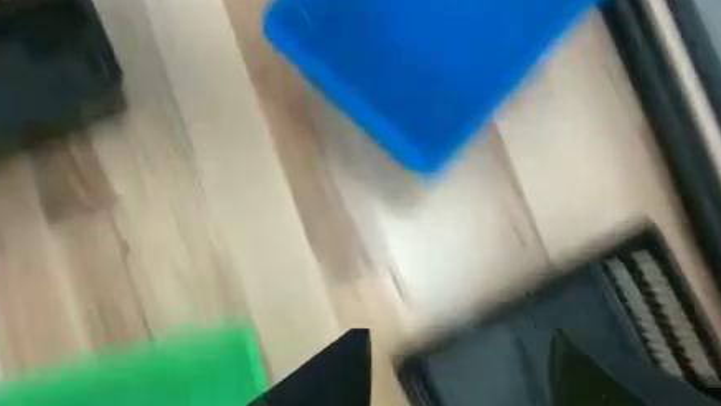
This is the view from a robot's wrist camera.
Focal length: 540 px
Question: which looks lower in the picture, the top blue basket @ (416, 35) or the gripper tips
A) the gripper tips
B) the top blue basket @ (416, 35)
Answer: A)

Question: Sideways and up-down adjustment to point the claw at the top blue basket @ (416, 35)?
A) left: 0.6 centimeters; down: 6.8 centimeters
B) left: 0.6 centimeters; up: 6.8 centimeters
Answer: B)

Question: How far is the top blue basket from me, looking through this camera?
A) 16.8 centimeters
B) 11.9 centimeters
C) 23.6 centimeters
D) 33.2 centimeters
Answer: D)

